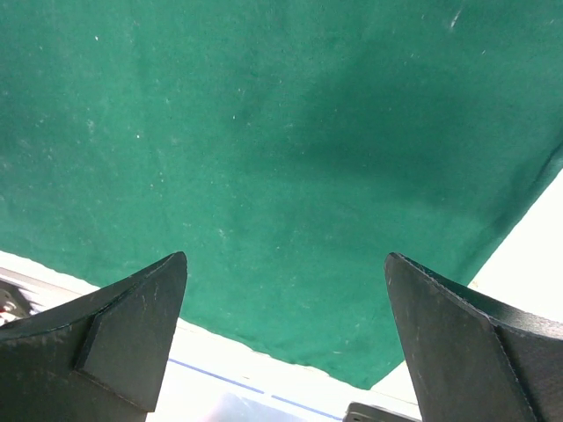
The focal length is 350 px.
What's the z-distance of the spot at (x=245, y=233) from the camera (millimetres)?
213 mm.

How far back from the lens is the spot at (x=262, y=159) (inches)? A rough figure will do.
7 in.

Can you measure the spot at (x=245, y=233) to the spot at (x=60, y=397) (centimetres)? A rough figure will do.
15 cm.

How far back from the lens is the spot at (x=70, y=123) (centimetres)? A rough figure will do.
19 cm.

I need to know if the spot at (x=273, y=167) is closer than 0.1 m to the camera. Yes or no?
No.

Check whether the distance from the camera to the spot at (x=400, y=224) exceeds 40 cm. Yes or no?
No.

